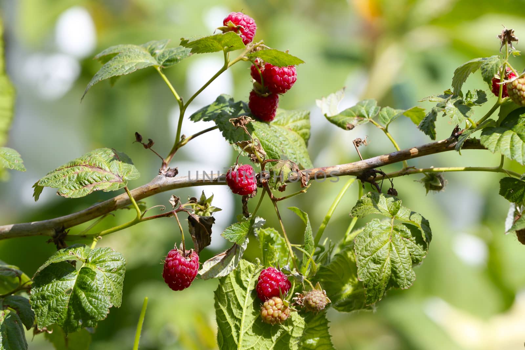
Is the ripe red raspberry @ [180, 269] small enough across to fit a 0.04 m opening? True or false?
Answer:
true
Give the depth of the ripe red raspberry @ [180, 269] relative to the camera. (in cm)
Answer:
31.5
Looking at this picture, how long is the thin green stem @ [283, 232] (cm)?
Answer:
4.1
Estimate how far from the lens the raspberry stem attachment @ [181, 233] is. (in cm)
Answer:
31.3
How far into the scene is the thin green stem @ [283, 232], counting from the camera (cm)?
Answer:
31.1
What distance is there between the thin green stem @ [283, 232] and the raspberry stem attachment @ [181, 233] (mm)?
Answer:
46
